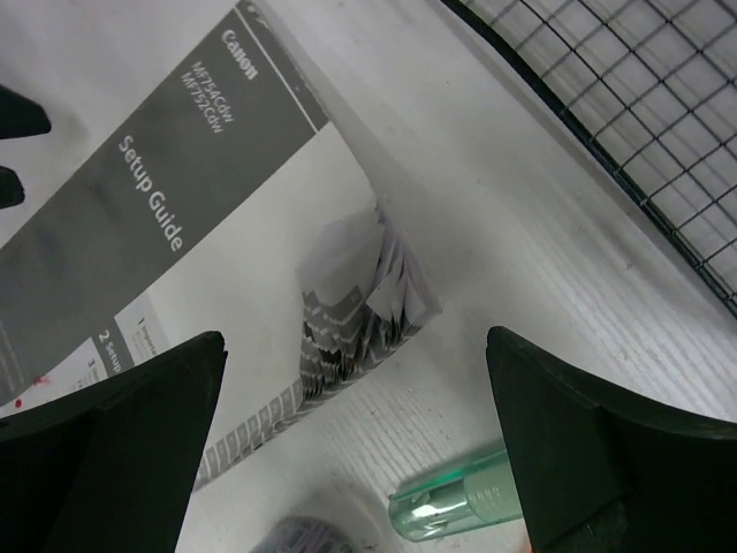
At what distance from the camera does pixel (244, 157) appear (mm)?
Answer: 223
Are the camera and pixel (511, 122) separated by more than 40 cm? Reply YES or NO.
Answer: NO.
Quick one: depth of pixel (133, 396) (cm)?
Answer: 9.3
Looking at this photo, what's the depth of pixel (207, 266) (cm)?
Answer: 23.0
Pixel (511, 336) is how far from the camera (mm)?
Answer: 132
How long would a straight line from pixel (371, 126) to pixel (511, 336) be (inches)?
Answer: 4.6
